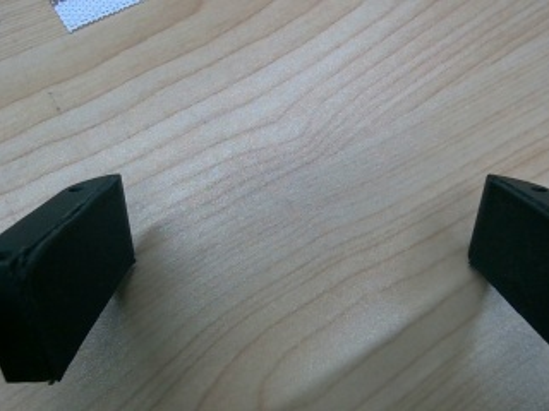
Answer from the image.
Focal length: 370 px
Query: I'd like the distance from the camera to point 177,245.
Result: ~9.8 cm
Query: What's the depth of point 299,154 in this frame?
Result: ~10.9 cm
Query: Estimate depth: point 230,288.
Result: ~9.4 cm
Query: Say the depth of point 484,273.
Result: ~9.3 cm
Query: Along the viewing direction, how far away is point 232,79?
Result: ~11.9 cm
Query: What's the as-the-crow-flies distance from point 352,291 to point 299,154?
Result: ~4.2 cm
